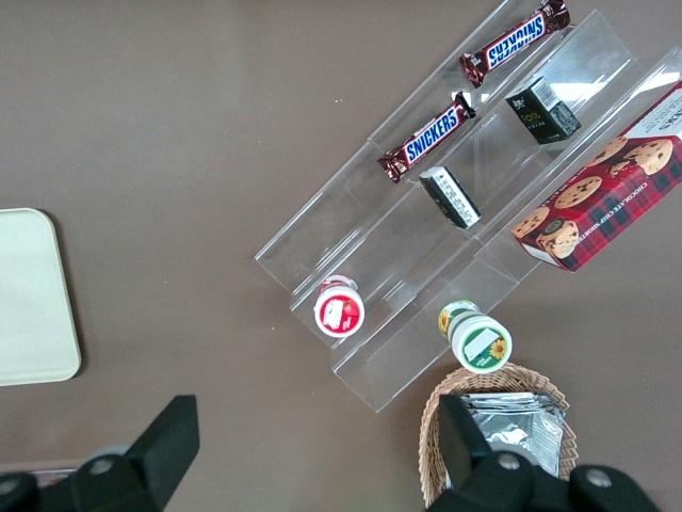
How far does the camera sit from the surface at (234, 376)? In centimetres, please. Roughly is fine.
63 centimetres.

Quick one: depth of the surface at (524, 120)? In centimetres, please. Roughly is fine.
49 centimetres.

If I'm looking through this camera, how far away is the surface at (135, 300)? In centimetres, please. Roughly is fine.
61 centimetres.

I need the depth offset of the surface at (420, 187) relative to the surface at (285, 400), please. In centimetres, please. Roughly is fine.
-11 centimetres.

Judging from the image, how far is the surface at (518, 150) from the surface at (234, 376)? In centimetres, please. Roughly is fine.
52 centimetres.

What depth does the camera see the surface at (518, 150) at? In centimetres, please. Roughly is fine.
58 centimetres.

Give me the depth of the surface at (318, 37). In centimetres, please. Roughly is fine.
56 centimetres.

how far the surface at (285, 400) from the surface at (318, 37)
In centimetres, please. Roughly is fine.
52 centimetres.

